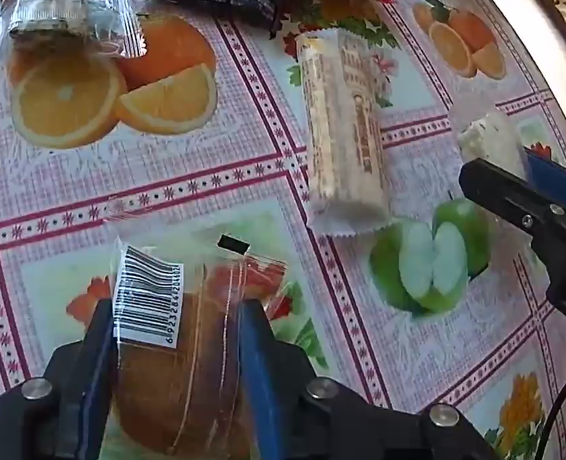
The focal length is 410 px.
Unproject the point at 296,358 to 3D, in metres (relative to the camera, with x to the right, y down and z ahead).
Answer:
(0.004, 0.031, 0.098)

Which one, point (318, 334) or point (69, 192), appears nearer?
point (69, 192)

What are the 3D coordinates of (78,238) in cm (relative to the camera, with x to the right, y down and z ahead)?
(-7.0, 0.4, 13.1)

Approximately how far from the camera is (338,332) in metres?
0.16

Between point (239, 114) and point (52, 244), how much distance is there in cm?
9.7

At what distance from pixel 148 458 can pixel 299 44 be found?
0.635 feet

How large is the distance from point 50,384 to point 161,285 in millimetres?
50

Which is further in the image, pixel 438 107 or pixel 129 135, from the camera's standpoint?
pixel 438 107

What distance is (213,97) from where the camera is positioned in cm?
17.4

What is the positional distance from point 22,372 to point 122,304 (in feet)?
0.15

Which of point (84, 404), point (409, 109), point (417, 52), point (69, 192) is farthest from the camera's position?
point (417, 52)

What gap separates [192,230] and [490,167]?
0.13 m

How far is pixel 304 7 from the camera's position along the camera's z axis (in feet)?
0.72

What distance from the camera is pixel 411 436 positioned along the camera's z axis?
0.08 metres

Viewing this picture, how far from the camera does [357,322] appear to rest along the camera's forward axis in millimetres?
166

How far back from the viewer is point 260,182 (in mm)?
168

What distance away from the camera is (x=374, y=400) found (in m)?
0.16

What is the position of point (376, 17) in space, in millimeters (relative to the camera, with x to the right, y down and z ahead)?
(70, -138, 247)

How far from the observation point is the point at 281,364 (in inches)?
3.71

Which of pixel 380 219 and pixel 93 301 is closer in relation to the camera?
pixel 93 301

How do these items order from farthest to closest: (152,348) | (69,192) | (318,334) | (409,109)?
(409,109)
(318,334)
(69,192)
(152,348)

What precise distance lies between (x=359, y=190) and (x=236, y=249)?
5.5 cm

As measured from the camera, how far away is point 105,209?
0.455 ft
